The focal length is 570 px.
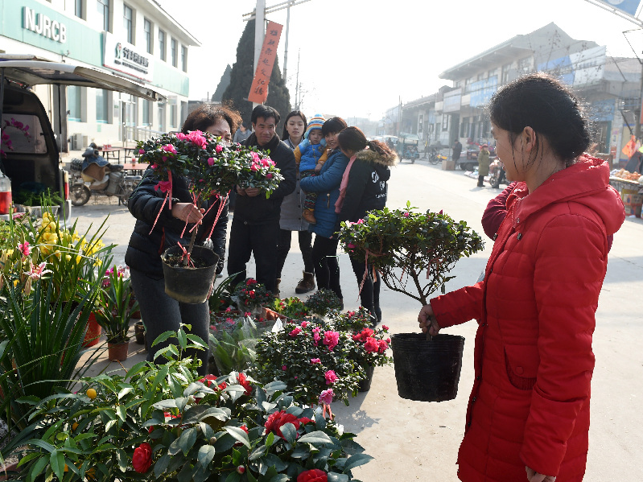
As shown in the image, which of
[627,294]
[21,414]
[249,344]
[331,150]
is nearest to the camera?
[21,414]

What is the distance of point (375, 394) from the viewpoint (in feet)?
13.0

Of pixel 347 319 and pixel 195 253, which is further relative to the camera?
pixel 347 319

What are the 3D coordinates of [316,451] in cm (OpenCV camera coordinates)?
(-1, 62, 170)

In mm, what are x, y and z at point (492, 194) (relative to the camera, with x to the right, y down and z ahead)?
(5815, -1584, 19436)

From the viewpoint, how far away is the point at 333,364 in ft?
11.3

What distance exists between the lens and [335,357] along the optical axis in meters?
3.47

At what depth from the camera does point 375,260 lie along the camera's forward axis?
2841mm

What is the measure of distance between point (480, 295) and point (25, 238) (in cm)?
364

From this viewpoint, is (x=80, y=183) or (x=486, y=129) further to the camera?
(x=486, y=129)

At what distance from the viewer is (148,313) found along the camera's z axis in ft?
9.77

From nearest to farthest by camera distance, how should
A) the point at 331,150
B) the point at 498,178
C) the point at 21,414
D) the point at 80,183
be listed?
the point at 21,414, the point at 331,150, the point at 80,183, the point at 498,178

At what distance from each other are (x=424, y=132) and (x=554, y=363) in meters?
75.4

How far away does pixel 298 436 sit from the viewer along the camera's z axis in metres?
1.80

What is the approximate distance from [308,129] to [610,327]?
367 centimetres

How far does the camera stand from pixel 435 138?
220ft

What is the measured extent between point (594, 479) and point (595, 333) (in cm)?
263

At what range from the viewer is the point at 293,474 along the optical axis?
1.68 m

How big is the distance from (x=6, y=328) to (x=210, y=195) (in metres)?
1.07

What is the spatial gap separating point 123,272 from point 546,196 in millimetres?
4163

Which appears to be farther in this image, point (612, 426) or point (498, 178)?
point (498, 178)

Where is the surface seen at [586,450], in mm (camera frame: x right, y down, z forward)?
(797, 630, 1721)

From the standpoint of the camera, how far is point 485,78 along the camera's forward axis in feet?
176
